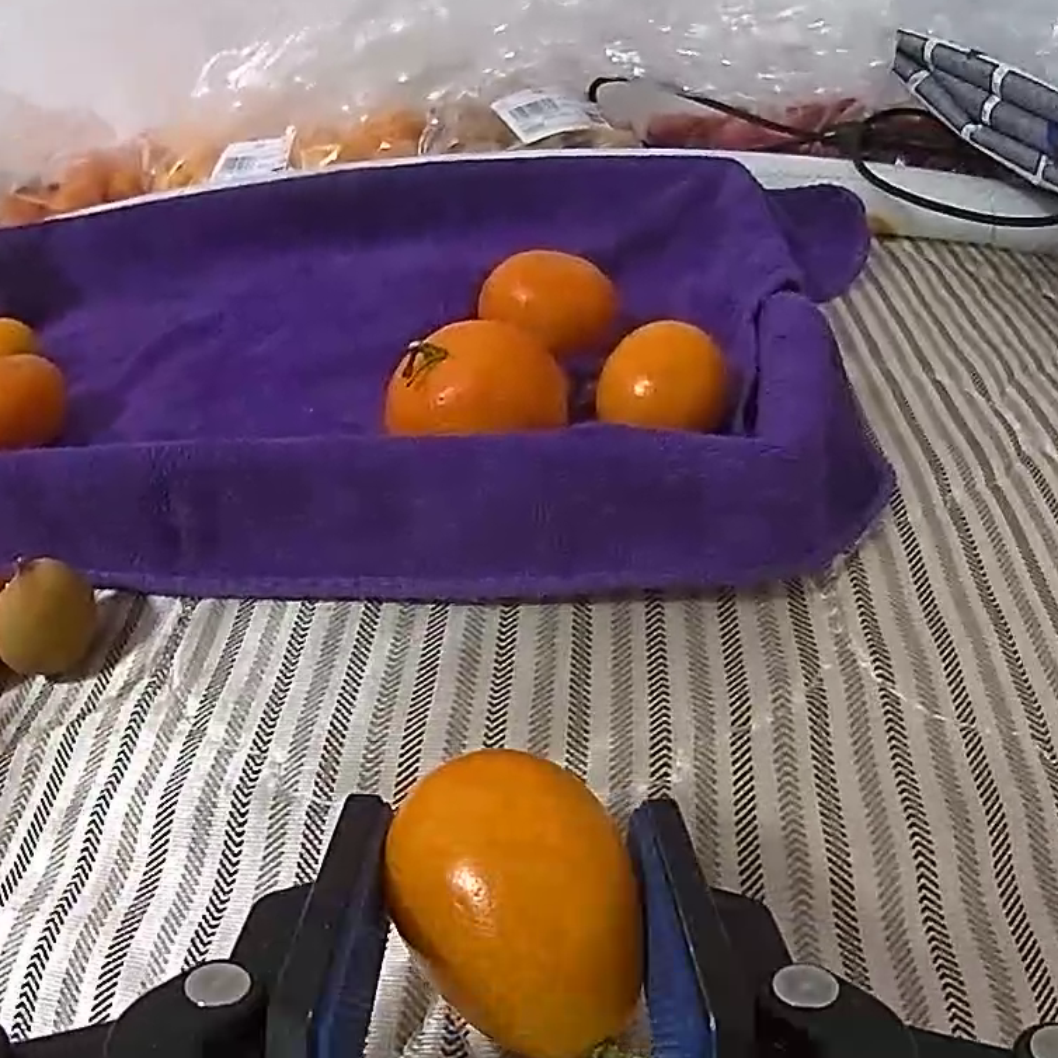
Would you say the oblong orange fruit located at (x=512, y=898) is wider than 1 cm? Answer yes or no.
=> yes
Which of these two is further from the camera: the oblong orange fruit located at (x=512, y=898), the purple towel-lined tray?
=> the purple towel-lined tray
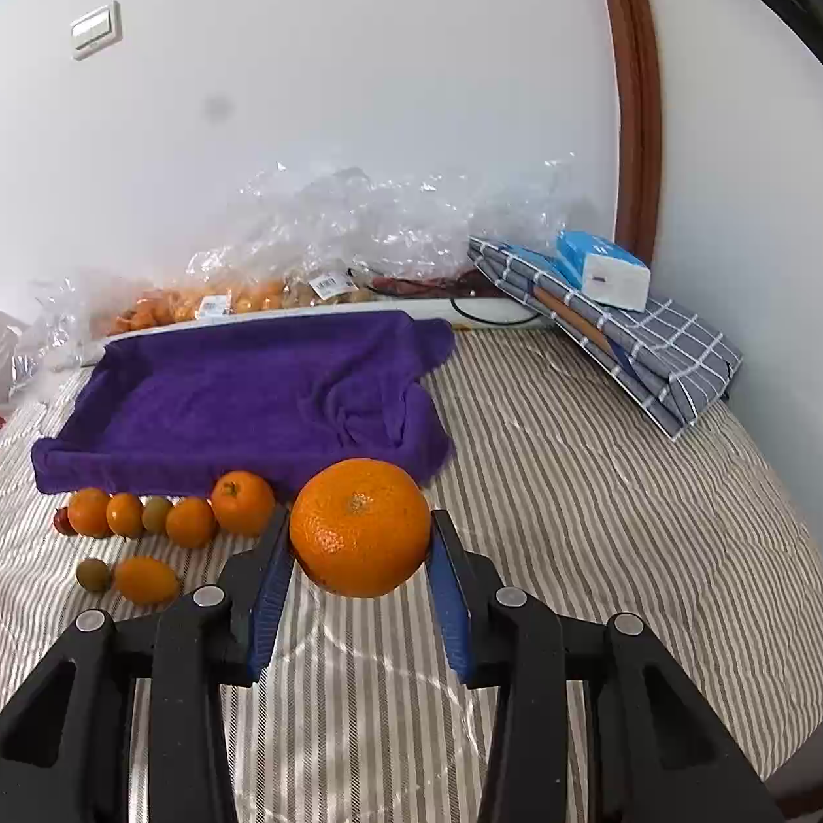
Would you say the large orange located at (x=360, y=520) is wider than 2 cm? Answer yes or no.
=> yes
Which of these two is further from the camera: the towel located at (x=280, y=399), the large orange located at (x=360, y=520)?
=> the towel
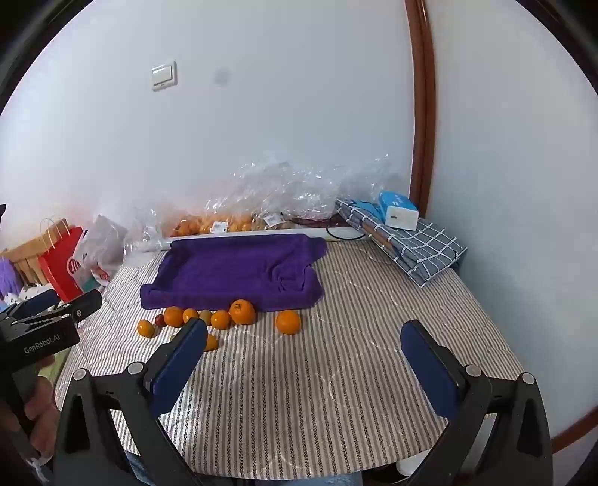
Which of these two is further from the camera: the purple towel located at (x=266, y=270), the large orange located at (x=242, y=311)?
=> the purple towel
